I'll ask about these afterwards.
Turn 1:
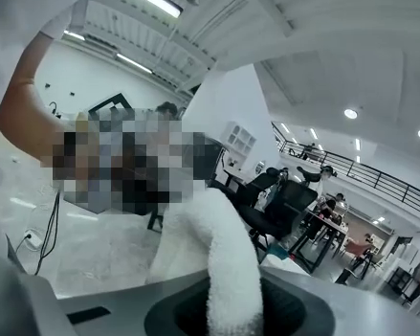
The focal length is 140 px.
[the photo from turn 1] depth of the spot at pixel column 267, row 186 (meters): 1.83
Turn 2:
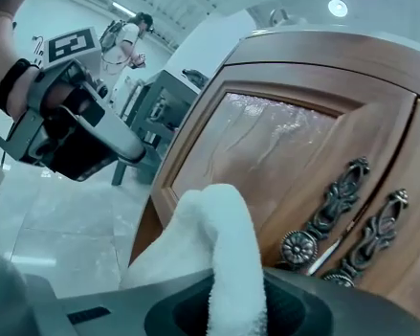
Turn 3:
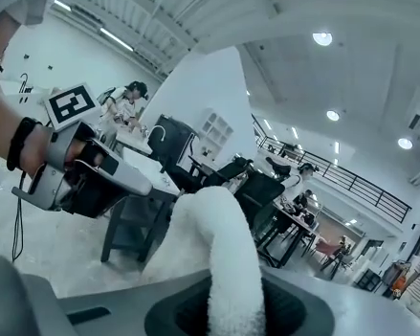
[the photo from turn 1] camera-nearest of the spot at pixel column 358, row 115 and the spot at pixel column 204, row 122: spot at pixel column 204, row 122
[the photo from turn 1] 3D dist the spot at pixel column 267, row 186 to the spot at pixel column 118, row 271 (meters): 1.90
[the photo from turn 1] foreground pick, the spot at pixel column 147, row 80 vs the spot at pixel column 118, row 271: spot at pixel column 118, row 271
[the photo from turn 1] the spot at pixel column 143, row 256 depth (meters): 1.26
